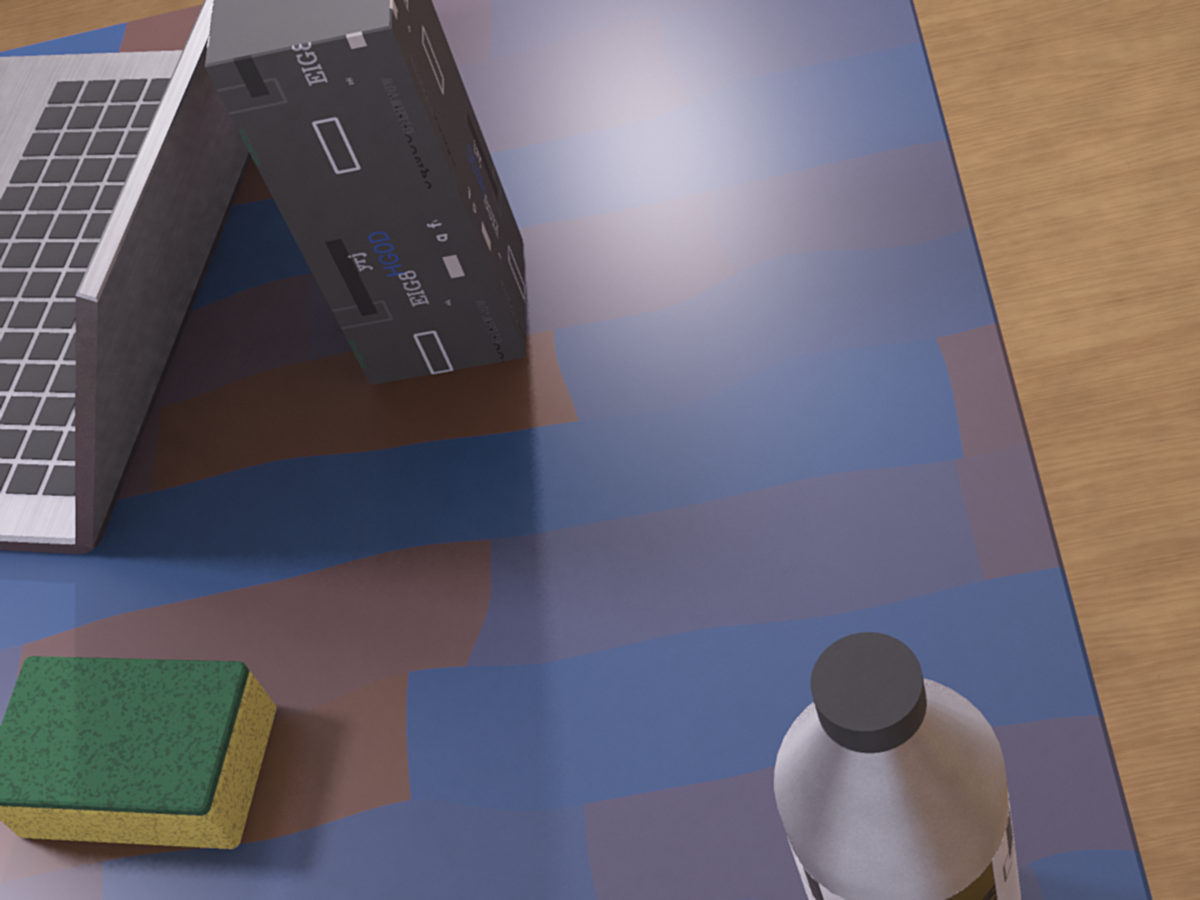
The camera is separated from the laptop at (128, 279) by 73 cm.
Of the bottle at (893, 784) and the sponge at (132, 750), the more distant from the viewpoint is the sponge.
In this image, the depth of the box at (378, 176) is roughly 76 cm.
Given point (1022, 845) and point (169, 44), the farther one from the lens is point (169, 44).
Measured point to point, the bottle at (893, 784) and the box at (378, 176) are 35 cm apart.
